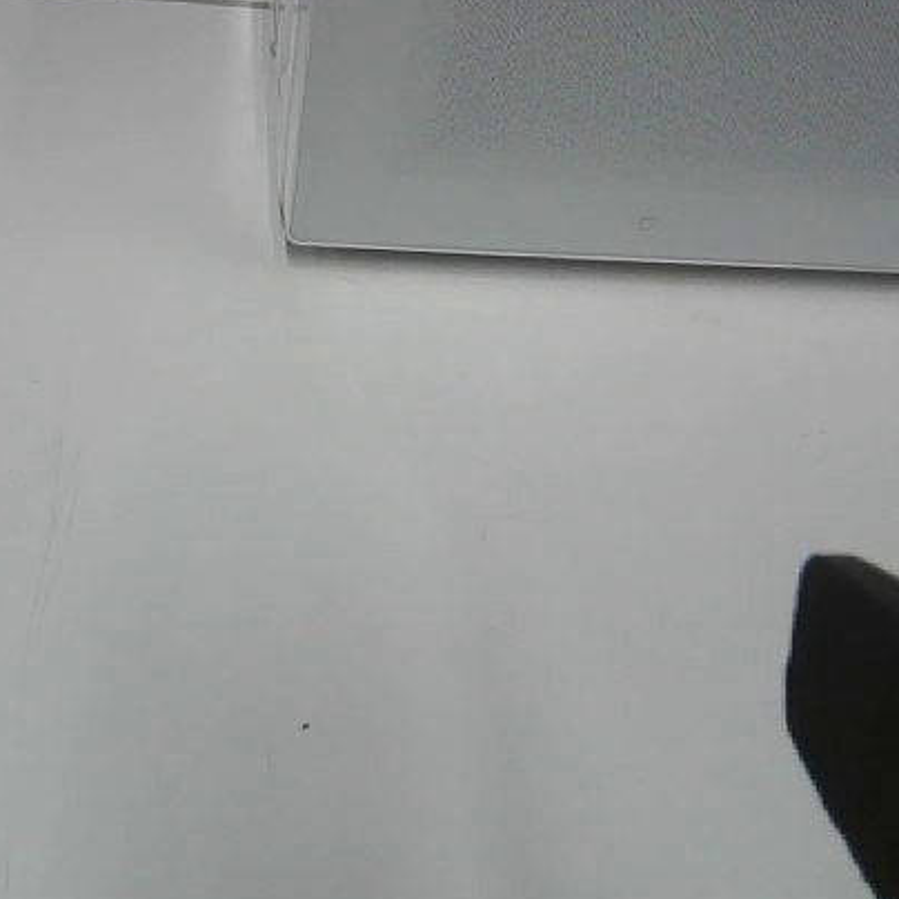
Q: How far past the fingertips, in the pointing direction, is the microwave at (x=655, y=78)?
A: Around 32.1 cm forward.
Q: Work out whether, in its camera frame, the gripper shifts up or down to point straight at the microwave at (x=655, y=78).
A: The gripper should go up.
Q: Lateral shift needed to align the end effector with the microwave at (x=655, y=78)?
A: Looks like 11.4 cm to the right.
